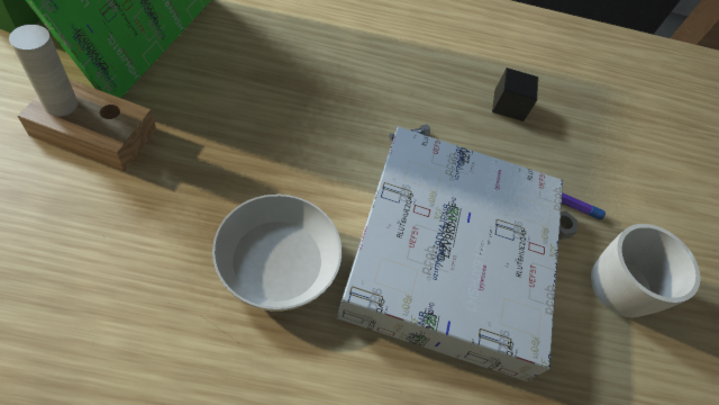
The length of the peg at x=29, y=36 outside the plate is 6.1 centimetres.
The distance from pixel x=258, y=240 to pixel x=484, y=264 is 15.5 centimetres.
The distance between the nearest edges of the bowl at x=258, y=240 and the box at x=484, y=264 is 0.8 centimetres.
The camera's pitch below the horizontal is 57 deg.
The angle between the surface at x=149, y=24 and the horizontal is 64 deg.
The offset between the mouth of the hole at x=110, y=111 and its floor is 0.8 centimetres.
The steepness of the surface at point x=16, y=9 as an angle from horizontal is 90 deg.
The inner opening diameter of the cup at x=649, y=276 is 5.3 centimetres.
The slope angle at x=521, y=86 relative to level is 0 deg.
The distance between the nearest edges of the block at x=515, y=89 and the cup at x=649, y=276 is 13.4 centimetres.
